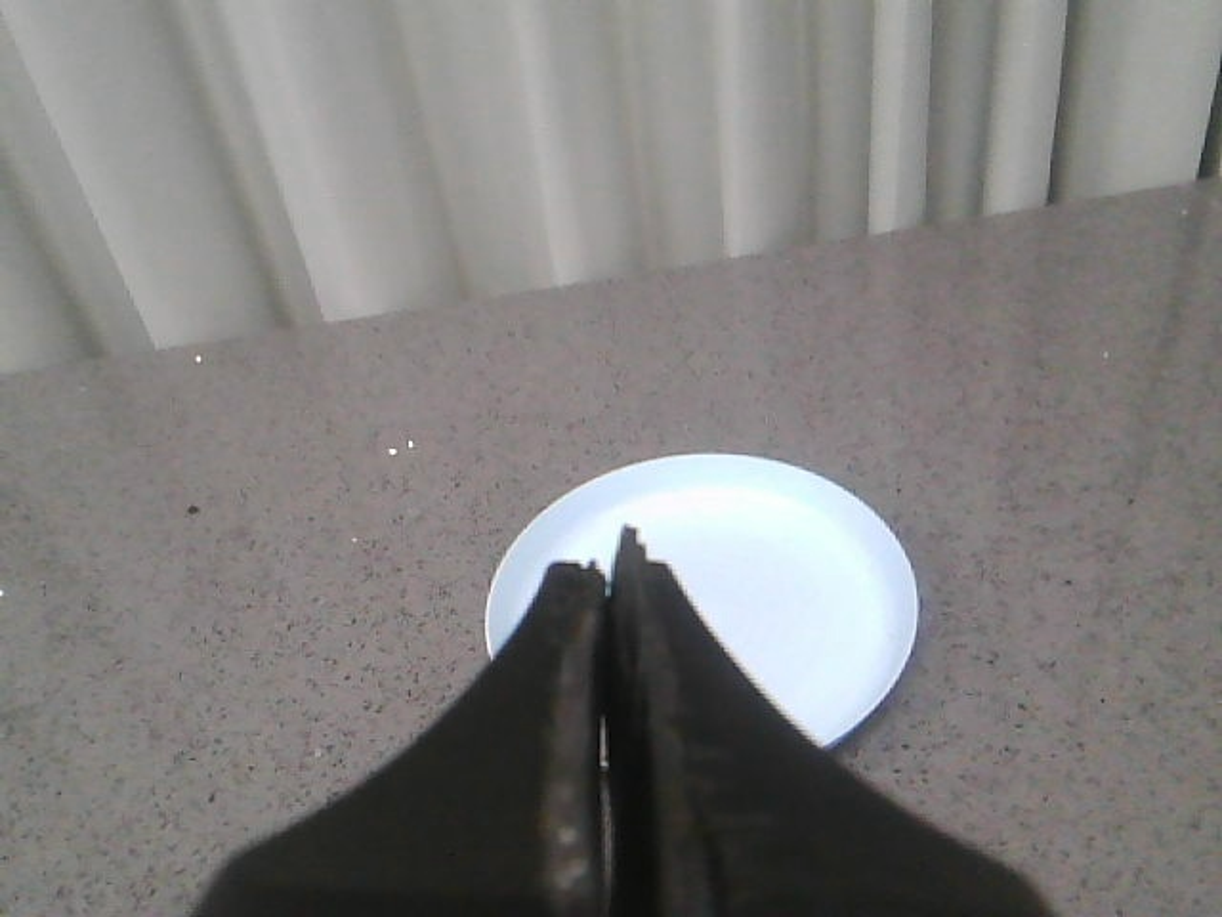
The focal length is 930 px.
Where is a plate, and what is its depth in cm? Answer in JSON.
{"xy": [787, 564], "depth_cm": 44.2}
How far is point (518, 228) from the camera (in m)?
0.699
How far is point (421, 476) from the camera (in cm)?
54.4
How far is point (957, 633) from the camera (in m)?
0.396
